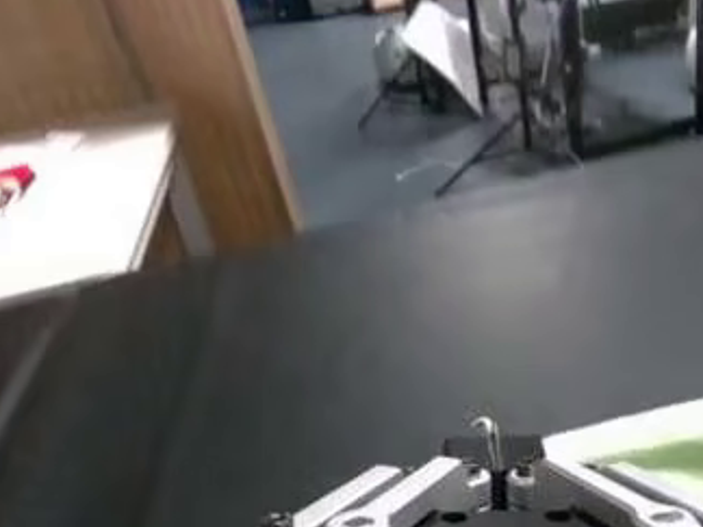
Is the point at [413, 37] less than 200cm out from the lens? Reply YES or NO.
NO.
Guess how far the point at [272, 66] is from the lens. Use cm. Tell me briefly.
Somewhere near 496.3cm.
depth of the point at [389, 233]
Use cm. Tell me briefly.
About 56.0cm from the camera.
